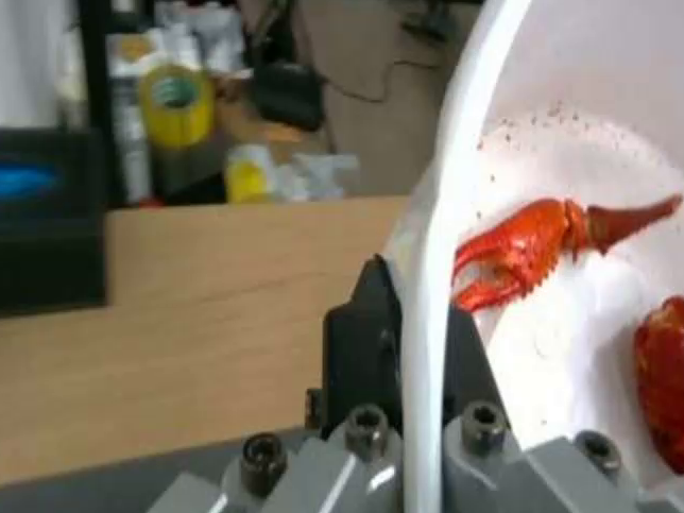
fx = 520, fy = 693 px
[request] How much jaw opening does the yellow tape roll located at [174, 95] require?
[reply] 12.0 cm
